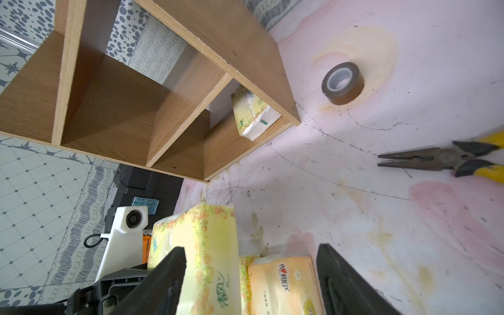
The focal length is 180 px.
Q1. do i go right to grab the peach-yellow pack at 284,288?
A1. Yes.

Q2. How far forward is the peach-yellow pack at 284,288, measured from the fingertips along where the gripper points? Report lengths in inches.
A2. ~2.7 inches.

Q3. What vertical correction in the tool frame aligns the tool tip with the peach-yellow pack at 284,288? Report lengths in inches.
A3. Down by 6.1 inches.

